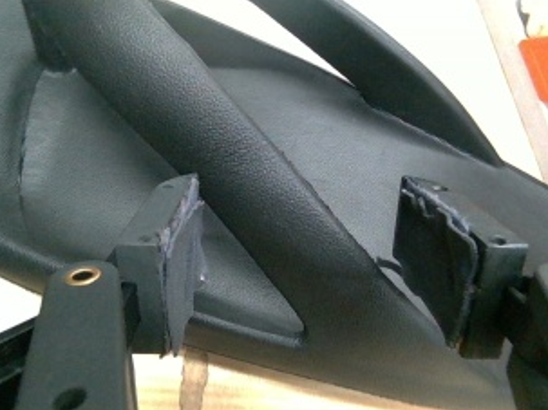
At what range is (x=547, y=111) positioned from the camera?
19.5 cm

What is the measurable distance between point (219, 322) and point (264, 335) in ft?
0.050

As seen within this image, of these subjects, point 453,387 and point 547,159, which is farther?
point 547,159

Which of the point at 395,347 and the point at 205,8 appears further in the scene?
the point at 205,8

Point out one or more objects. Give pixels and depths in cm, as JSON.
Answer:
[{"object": "matte black sandal", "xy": [257, 192], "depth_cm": 9.5}]

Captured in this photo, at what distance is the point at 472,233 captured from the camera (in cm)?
7.7

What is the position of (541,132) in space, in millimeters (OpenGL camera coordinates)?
(131, 36, -195)

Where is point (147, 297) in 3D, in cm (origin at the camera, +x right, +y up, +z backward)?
(-2.4, -1.7, -7.3)

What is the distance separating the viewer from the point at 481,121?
0.196 meters

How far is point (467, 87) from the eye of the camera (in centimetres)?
20.3

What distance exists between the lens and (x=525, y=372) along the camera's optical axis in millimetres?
69

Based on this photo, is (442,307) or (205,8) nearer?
(442,307)

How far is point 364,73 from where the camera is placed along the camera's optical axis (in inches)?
6.73

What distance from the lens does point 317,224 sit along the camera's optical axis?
0.307 feet

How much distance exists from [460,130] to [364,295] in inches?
4.45

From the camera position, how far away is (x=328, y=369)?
12.5 cm

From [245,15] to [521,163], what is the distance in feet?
0.495

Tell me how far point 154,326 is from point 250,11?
158 millimetres
